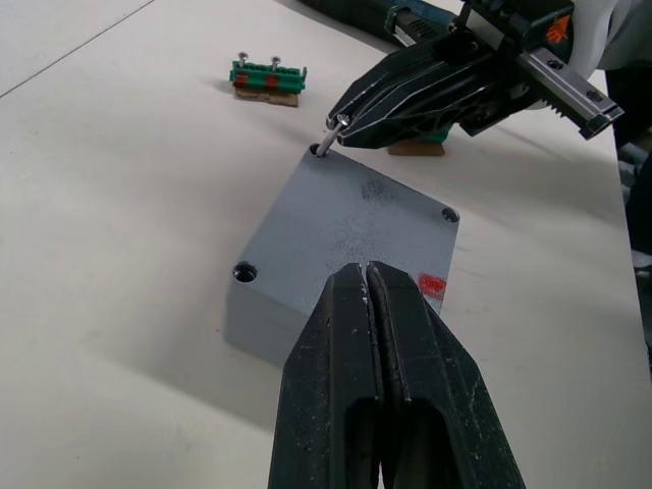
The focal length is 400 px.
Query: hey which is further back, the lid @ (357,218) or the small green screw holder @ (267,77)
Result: the small green screw holder
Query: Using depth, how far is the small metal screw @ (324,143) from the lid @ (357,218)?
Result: ~3.6 centimetres
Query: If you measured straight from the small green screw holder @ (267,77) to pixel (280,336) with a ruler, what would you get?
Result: ~17.1 centimetres
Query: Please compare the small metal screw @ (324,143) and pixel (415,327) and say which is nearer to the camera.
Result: pixel (415,327)
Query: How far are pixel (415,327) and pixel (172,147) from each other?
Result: ~20.0 centimetres
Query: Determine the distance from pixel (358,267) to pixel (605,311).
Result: ~21.2 centimetres
